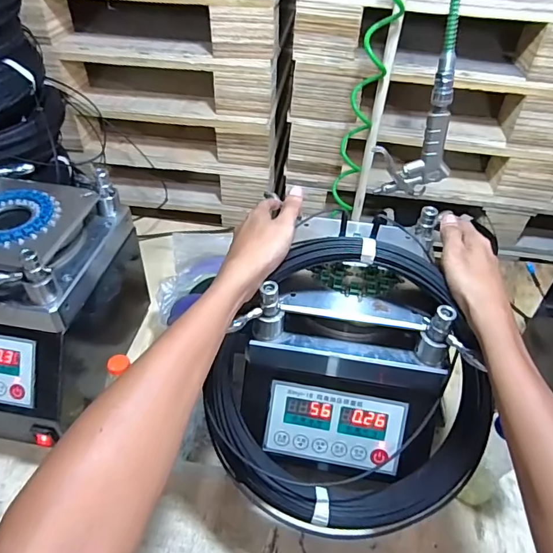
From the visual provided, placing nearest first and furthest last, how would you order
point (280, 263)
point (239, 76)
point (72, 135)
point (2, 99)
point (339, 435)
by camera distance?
point (280, 263), point (339, 435), point (2, 99), point (239, 76), point (72, 135)

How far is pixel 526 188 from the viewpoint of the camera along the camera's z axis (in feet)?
3.168

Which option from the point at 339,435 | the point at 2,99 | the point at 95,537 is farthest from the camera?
the point at 2,99

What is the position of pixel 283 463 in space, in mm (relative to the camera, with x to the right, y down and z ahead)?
(9, 261, 638)

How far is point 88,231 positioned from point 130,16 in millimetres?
675

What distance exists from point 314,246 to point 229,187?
0.680m

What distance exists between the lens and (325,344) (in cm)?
48.4

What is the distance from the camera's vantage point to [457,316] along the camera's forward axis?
43.6 cm

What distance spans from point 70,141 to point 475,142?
2.976 ft

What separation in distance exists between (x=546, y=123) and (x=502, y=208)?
201 millimetres

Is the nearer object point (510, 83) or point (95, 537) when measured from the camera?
point (95, 537)

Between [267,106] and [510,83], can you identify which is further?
[267,106]

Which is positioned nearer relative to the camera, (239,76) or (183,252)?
(183,252)

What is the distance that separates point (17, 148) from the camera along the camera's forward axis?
2.643ft

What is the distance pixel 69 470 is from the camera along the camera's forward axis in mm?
264

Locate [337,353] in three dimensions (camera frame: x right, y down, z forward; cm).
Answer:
(6.5, 8.1, 47.8)

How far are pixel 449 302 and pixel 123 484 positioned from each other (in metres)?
0.331

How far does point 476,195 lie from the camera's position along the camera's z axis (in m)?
0.982

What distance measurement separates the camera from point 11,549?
9.22 inches

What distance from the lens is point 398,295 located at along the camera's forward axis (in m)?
0.502

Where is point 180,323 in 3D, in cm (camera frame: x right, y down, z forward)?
(-7.7, 3.7, 36.0)

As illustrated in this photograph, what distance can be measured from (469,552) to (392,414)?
0.730 feet

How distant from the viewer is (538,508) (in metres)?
0.312
